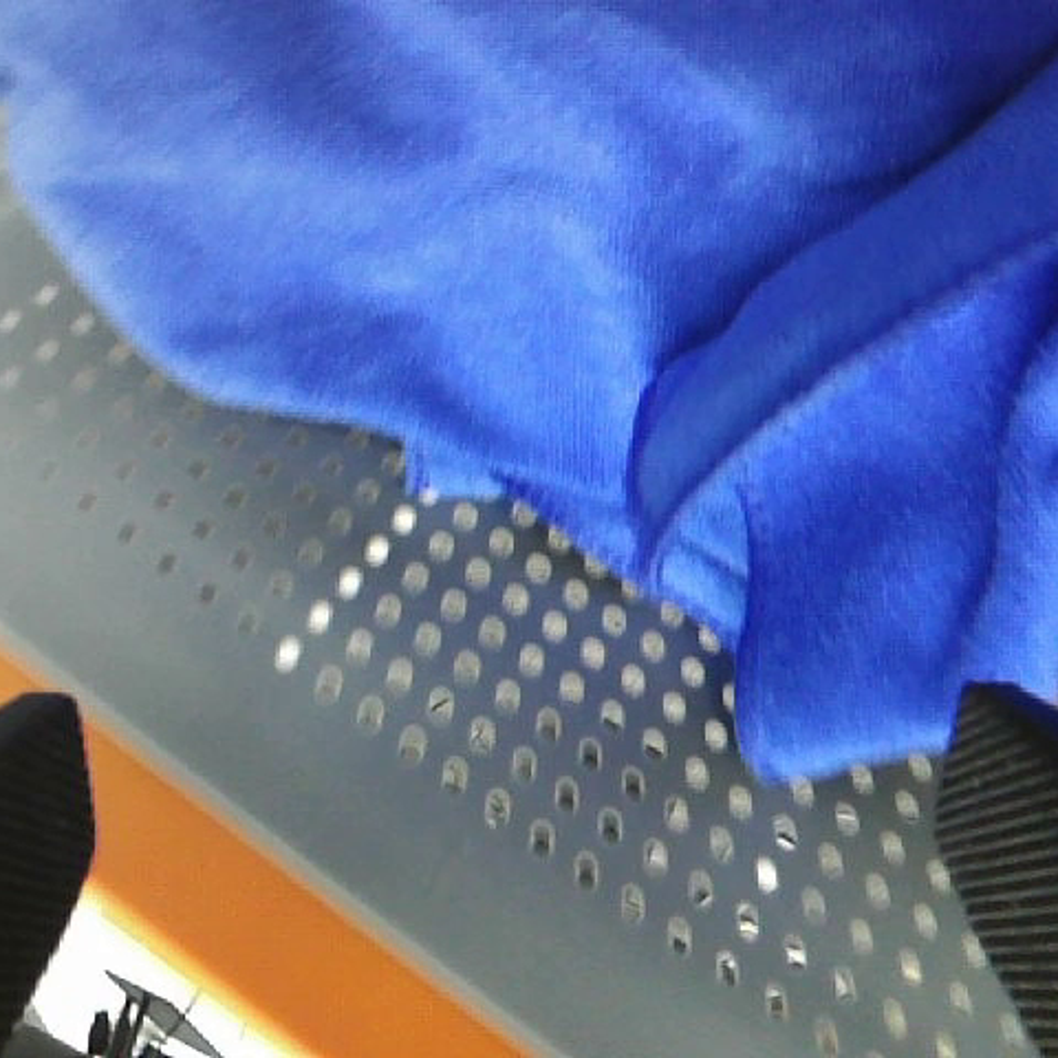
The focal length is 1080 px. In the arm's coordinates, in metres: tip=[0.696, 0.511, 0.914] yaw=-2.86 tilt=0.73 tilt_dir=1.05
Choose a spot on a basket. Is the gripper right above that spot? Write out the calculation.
Basket: at (543, 748)
Going straight down, the gripper lands at: (747, 434)
Offset right in the picture ~ -0.019 m
Offset up in the picture ~ -0.088 m
Picture right, in the arm's axes = (cos(yaw), sin(yaw)) = (cos(-2.86), sin(-2.86)) = (-0.961, -0.278)
Picture up, in the arm's axes = (-sin(yaw), cos(yaw)) = (0.278, -0.961)
Move = offset right * picture right + offset up * picture up = -0.019 * (-0.961, -0.278) + (-0.088) * (0.278, -0.961) = (-0.006, 0.090) m
Goal = tip + move = (0.696, 0.511) + (-0.006, 0.090) = (0.690, 0.601) m
Distance to move = sqrt((-0.006)**2 + 0.090**2) = 0.090 m
Lined up (within 0.02 m)? 0.090 >= 0.02, so no
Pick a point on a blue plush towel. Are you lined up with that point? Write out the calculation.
Blue plush towel: at (697, 285)
Going straight down, the gripper lands at: (747, 434)
Offset right in the picture ~ -0.025 m
Offset up in the picture ~ -0.010 m (as if seen from straight overhead; perspective puts the point's pixel above the landing spot)
Picture right, in the arm's axes = (cos(yaw), sin(yaw)) = (cos(-2.86), sin(-2.86)) = (-0.961, -0.278)
Picture up, in the arm's axes = (-sin(yaw), cos(yaw)) = (0.278, -0.961)
Move = offset right * picture right + offset up * picture up = -0.025 * (-0.961, -0.278) + (-0.010) * (0.278, -0.961) = (0.021, 0.017) m
Goal = tip + move = (0.696, 0.511) + (0.021, 0.017) = (0.717, 0.528) m
Distance to move = sqrt(0.021**2 + 0.017**2) = 0.027 m
Lined up (within 0.02 m)? 0.027 >= 0.02, so no
